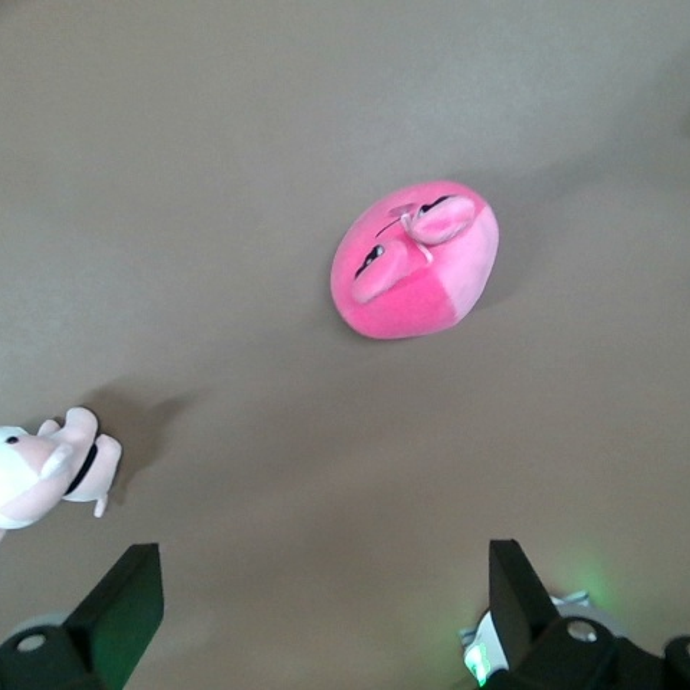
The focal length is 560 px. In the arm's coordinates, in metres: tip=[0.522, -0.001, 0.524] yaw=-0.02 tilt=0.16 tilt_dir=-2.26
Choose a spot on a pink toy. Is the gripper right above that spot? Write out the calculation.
Pink toy: at (411, 266)
Where the gripper would land: (387, 312)
Gap right in the image ≈ 0.023 m
Gap up in the image ≈ 0.046 m
Image right, in the arm's axes = (cos(yaw), sin(yaw)) = (cos(-0.02), sin(-0.02)) = (1.000, -0.020)
Image up, in the arm's axes = (-sin(yaw), cos(yaw)) = (0.020, 1.000)
Move = gap right × image right + gap up × image up = 0.023 × (1.000, -0.020) + 0.046 × (0.020, 1.000) = (0.024, 0.046) m
New position = tip + move = (0.522, -0.001) + (0.024, 0.046) = (0.546, 0.045) m
Distance to move = √(0.024² + 0.046²) = 0.052 m
Lined up (within 0.02 m)? 0.052 ≥ 0.02, so no
